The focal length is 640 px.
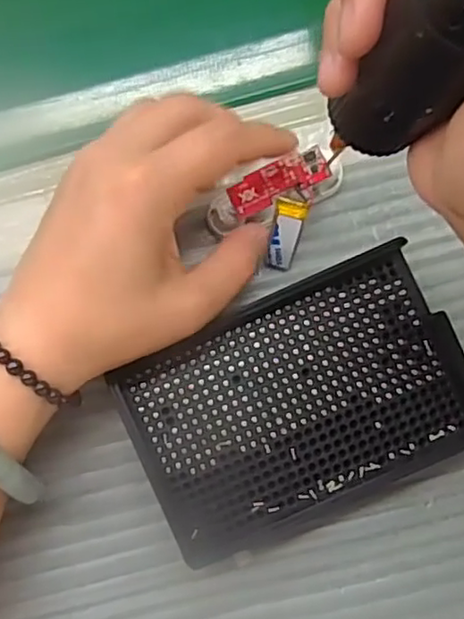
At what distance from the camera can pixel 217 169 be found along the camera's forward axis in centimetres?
23.6

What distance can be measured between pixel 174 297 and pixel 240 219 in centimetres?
6.1

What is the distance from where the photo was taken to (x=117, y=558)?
0.911 feet

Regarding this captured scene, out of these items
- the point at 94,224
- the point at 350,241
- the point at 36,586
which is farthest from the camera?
the point at 350,241

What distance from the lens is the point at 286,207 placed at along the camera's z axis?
0.274 meters

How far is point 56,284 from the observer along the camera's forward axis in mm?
225

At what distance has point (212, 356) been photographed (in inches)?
10.82

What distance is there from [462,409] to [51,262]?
0.179 metres

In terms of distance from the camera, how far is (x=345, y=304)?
0.281 m

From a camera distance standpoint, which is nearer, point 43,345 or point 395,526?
point 43,345

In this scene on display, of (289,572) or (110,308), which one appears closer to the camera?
(110,308)

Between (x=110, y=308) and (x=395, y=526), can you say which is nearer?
(x=110, y=308)

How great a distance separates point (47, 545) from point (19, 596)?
0.025m

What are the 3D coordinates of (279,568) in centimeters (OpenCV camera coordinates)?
(2.1, 11.5, 27.8)

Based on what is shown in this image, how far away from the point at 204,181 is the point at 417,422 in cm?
13.6

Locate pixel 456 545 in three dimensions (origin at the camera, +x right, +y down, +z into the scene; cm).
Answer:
(10.0, 10.5, 28.3)

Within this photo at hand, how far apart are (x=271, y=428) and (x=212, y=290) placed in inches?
2.63

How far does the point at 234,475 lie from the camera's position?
268 millimetres

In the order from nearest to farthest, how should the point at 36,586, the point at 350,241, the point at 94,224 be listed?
the point at 94,224, the point at 36,586, the point at 350,241

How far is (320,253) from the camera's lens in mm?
301

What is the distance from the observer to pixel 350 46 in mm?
179

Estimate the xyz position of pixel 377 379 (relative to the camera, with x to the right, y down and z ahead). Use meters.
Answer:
(0.062, 0.030, 0.277)
